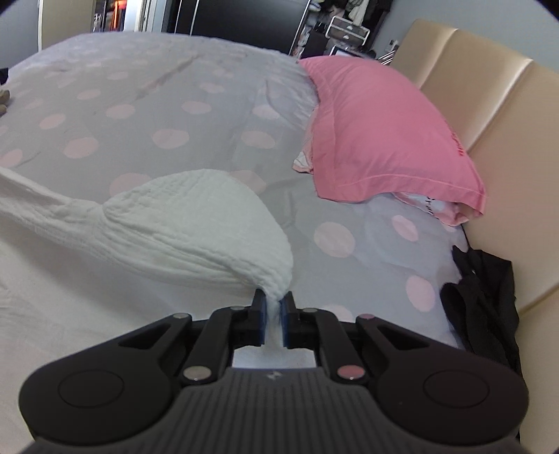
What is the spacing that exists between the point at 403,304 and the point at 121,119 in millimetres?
671

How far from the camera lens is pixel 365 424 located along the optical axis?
39 millimetres

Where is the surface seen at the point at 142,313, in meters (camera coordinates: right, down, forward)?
(-0.157, 0.090, 0.269)

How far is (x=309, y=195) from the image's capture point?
0.481 m

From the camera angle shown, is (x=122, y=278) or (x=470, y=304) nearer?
(x=122, y=278)

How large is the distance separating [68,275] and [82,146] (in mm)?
289

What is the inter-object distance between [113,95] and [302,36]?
1977 millimetres

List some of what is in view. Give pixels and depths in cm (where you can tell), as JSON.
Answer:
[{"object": "beige headboard", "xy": [488, 122]}, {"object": "pink pillow", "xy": [380, 136], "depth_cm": 50.8}, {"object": "bed", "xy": [174, 104], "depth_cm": 55.3}]

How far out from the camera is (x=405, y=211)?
54.6 centimetres

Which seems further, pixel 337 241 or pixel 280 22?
pixel 280 22

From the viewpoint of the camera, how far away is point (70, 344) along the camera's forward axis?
214mm

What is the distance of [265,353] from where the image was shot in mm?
287

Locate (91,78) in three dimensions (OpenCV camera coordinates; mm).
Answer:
(-589, -503, 560)

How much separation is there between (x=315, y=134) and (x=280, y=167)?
0.142 meters

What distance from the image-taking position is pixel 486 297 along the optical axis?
0.380 m

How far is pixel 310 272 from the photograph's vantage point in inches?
14.89

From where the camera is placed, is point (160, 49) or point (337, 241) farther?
point (160, 49)

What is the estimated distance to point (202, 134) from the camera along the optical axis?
50.4 centimetres
